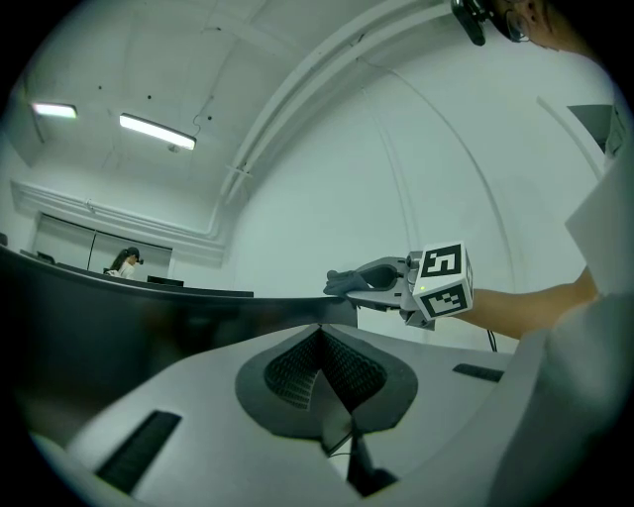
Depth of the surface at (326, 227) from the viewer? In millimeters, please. Somewhere near 863mm.
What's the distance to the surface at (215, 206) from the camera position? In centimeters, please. The surface at (215, 206) sits about 235.7cm away.
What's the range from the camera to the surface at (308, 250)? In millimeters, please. 942mm.
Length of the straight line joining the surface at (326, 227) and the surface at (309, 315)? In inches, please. It comes to 27.3in.
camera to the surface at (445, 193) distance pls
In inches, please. Roughly 16.6in from the viewpoint.
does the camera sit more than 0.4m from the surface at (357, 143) yes
